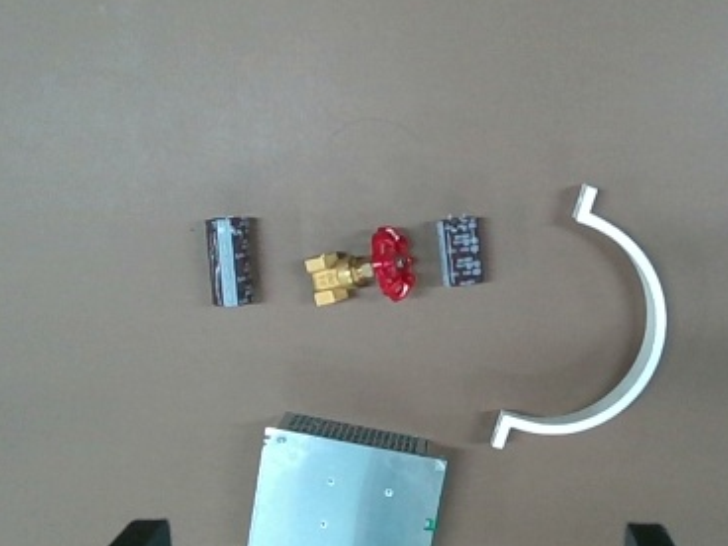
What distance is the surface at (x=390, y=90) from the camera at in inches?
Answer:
21.4 in
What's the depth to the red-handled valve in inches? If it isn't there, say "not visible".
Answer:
21.2 in
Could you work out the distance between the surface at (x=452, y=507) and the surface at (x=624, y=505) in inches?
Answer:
5.1 in
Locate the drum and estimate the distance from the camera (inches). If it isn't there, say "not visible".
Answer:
not visible
